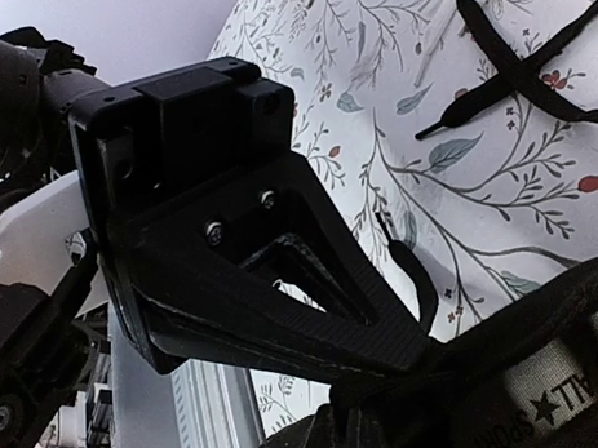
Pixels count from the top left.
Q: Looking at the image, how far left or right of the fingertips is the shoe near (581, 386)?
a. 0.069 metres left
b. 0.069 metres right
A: b.
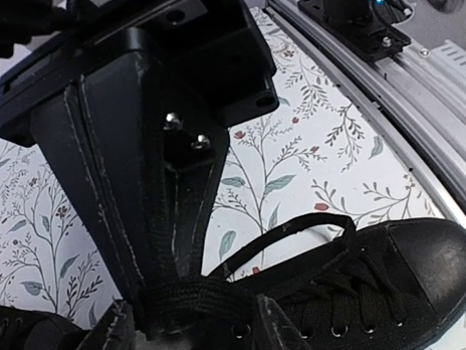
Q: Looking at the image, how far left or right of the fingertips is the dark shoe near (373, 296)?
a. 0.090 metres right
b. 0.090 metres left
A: a.
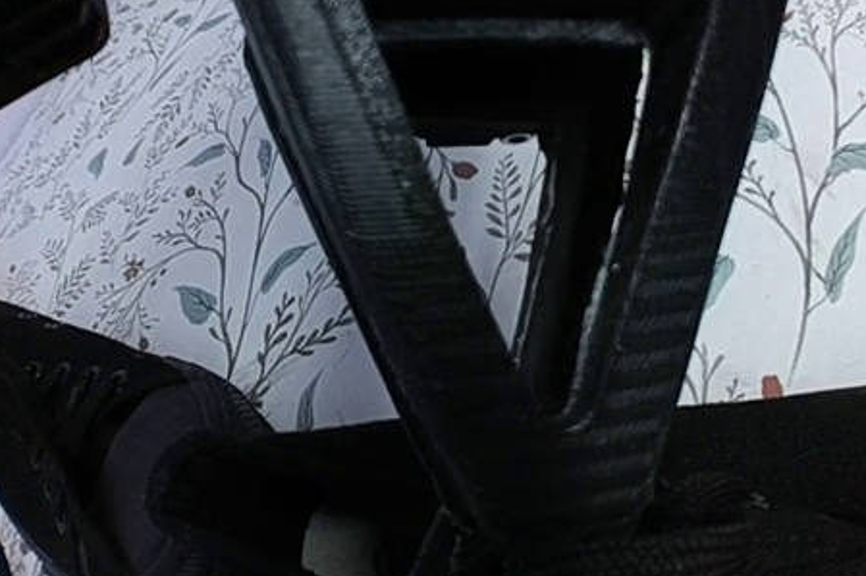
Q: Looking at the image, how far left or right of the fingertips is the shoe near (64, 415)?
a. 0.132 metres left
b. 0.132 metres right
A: a.
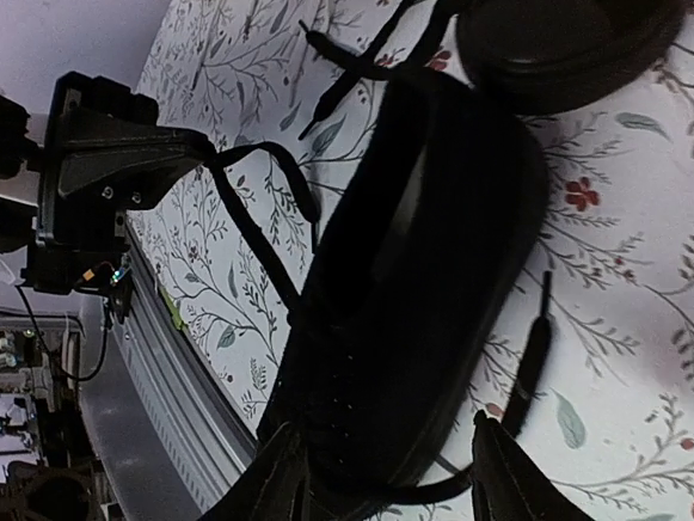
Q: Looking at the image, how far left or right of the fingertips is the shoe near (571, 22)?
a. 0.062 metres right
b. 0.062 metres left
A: a.
